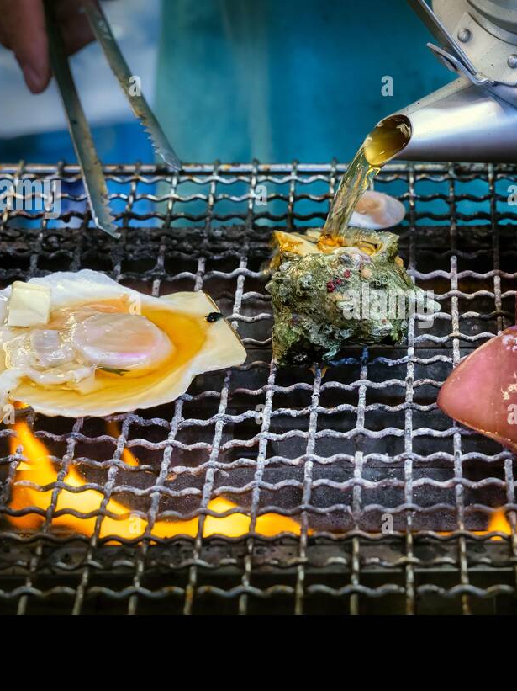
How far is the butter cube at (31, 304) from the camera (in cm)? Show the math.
Opposite edges: (27, 282), (27, 327)
Physical size ≈ 2.2 cm
Size in pixels = 327 − 282 = 45 px
Focal length ≈ 1850 px
Depth = focal length × physical size / size in pixels = 1850 × 2.2 / 45 = 90.4 cm
